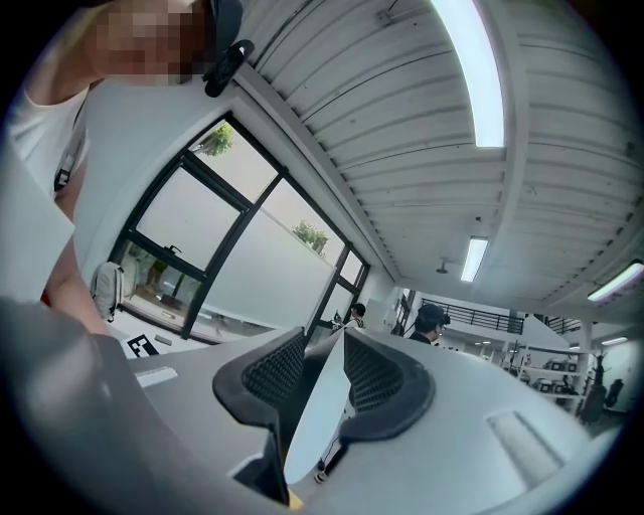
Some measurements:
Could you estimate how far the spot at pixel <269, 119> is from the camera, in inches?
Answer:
48.0 in from the camera.
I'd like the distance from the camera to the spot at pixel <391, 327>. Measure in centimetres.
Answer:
I'd say 298.4 cm.
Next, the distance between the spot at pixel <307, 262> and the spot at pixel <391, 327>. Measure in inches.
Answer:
Roughly 96.3 in.
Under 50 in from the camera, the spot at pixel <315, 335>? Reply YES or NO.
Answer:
NO
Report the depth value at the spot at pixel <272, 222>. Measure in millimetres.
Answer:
Somewhere near 1750 mm.
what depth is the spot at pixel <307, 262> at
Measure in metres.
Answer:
Somewhere near 2.188 m.
